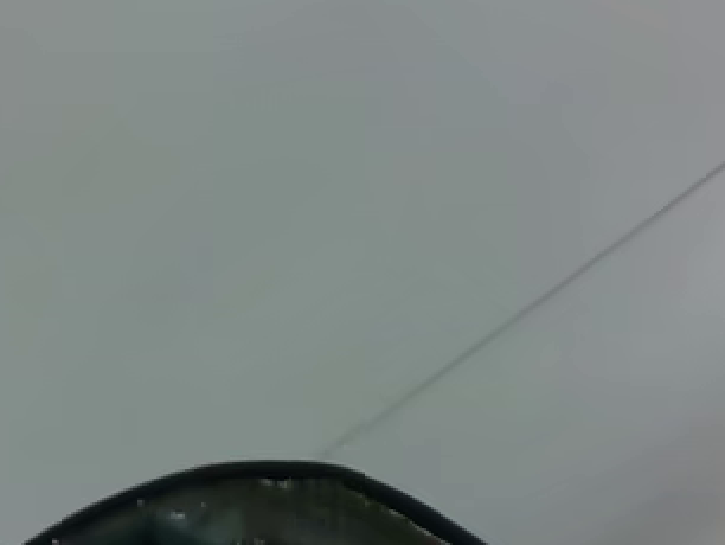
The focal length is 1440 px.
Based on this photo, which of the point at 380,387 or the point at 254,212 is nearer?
the point at 254,212

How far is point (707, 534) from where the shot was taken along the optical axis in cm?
112.7

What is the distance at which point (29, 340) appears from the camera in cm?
52.3

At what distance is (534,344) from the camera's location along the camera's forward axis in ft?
2.454

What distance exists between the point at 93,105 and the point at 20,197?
0.040 metres

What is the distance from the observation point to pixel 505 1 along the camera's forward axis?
1.785ft

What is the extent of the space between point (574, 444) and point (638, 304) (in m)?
0.120

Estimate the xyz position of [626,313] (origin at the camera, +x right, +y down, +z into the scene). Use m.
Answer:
(0.137, 0.023, 0.781)

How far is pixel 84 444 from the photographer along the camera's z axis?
58.7 cm

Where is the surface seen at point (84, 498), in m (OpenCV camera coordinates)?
(-0.120, 0.098, 0.615)

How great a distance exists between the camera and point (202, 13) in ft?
1.518

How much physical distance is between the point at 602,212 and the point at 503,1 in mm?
174

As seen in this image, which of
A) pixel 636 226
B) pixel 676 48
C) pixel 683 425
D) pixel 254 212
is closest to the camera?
pixel 254 212

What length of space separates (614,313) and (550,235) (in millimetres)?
109

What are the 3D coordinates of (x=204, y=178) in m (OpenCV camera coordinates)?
(-0.056, -0.034, 0.517)

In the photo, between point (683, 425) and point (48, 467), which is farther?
point (683, 425)

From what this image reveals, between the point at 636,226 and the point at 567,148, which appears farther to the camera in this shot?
the point at 636,226

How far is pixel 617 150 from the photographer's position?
66.1 cm

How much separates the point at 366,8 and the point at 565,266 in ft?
0.789

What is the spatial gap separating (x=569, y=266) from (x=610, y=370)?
129 mm

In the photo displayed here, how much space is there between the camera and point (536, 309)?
28.46 inches

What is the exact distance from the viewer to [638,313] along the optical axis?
0.789 meters

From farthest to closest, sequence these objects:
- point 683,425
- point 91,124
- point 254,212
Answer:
point 683,425
point 254,212
point 91,124
